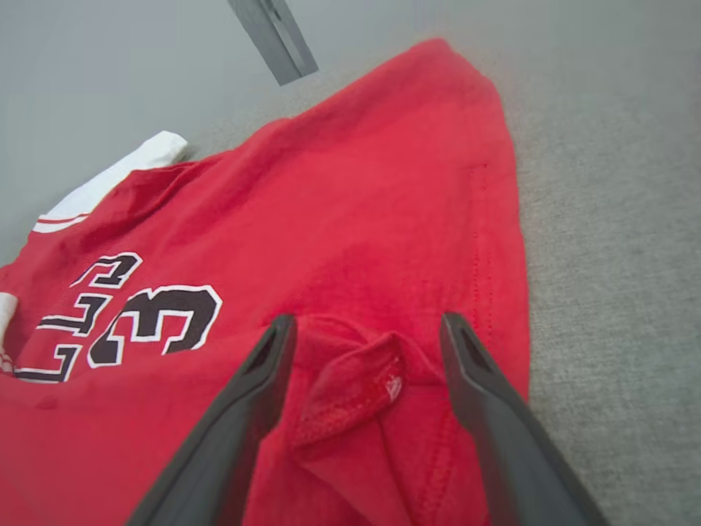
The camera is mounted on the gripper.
Point [255, 139] has a depth from the camera of 21.6 cm.
Out of point [40, 321] and point [627, 324], the one further from the camera is point [40, 321].
Looking at point [56, 75] and point [624, 224], the one further back is point [56, 75].
Along the camera's viewing axis, point [148, 86] is 65.2 cm out.
The camera is separated from point [497, 239] by 13.5 cm.
The real-world distance between point [40, 321] and point [497, 239] is approximately 27.4 cm.
Straight-line distance, point [148, 86] to point [624, 224]: 75.0 cm.
